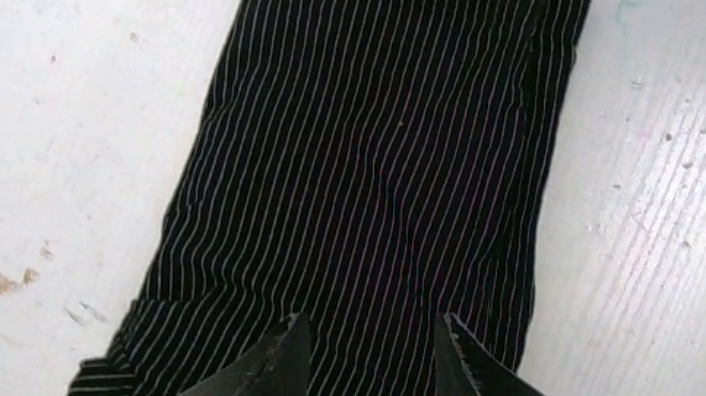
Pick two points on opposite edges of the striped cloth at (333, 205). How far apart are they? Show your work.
Physical span ≈ 17.1 cm
Endpoints: (182, 176), (533, 244)
Apparent span = √((533 − 182)² + (244 − 176)²) = 358 px
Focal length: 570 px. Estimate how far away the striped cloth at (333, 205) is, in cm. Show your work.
Depth = focal length × physical span ÷ apparent span = 570 × 17.1 ÷ 358 = 27.2 cm
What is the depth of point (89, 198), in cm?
28.9
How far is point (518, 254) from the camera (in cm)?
25.8
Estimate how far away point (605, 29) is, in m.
0.272
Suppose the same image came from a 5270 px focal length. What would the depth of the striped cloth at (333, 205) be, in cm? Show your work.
Depth = focal length × physical span ÷ apparent span = 5270 × 17.1 ÷ 358 = 251.7 cm
